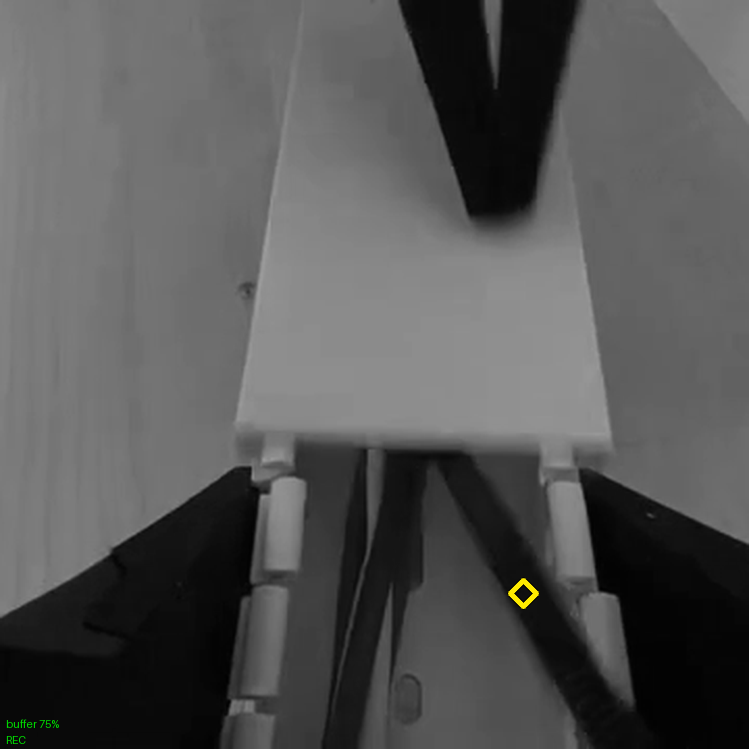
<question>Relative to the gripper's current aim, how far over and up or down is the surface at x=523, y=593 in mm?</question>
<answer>right 11, down 1</answer>
